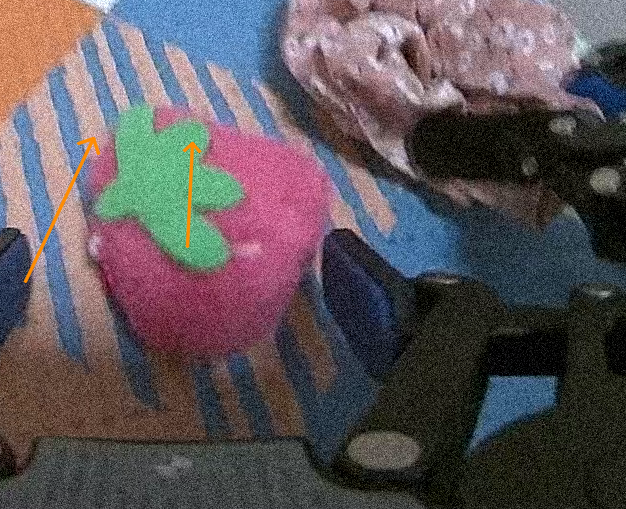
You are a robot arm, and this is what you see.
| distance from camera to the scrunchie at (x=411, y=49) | 192 mm |
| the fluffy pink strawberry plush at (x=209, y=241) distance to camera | 144 mm |
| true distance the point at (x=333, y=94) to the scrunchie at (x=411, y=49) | 26 mm |
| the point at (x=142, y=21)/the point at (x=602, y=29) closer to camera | the point at (x=142, y=21) |
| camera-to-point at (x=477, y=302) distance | 104 mm |
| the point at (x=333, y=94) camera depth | 201 mm |
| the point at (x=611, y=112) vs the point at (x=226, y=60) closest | the point at (x=611, y=112) |
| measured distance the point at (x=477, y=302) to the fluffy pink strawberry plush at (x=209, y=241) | 61 mm |
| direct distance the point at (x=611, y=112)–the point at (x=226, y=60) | 129 mm |
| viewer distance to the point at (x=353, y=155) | 222 mm |
